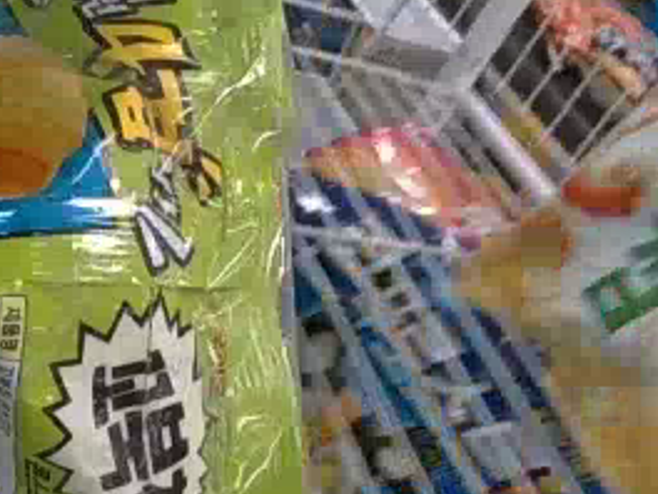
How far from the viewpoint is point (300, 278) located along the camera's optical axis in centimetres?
53.9

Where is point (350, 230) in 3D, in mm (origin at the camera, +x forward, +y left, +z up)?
(515, -9, 8)

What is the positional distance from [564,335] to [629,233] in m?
0.048

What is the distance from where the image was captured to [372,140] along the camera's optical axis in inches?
23.10

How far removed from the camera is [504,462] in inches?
17.88

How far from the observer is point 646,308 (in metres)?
0.394

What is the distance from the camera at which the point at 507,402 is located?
1.534 feet

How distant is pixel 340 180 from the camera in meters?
0.549

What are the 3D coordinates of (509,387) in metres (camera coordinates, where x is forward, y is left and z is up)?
(0.470, -0.081, -0.065)

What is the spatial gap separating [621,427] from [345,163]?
0.754ft

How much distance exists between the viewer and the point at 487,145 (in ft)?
2.008

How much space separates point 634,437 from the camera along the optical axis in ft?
1.270

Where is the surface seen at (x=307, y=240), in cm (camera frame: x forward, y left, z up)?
(53.0, 1.3, 0.3)

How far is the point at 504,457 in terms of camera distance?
455 mm
